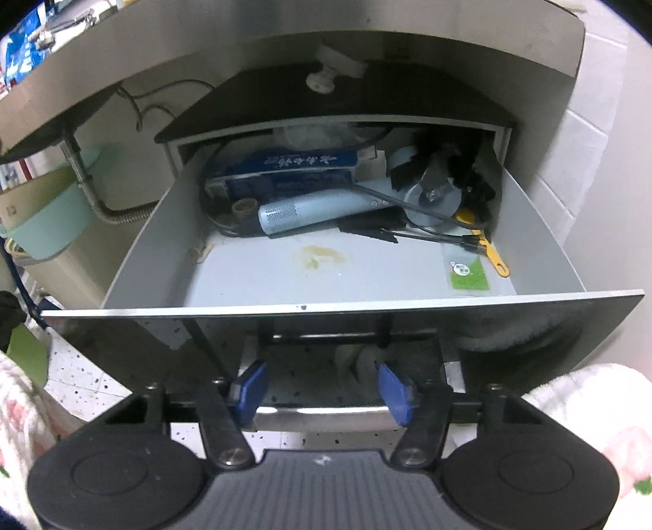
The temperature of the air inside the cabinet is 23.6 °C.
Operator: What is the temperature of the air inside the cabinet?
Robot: 23.6 °C
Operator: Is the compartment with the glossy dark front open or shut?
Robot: It is open.
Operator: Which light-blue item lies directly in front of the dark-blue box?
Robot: A light-blue cylindrical object
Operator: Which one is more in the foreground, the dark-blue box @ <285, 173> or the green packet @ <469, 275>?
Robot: the green packet
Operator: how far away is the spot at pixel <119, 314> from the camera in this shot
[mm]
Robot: about 140 mm
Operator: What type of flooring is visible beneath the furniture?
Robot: The floor is white with small dark specks.
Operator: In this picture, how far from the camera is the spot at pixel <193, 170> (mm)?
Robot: about 354 mm
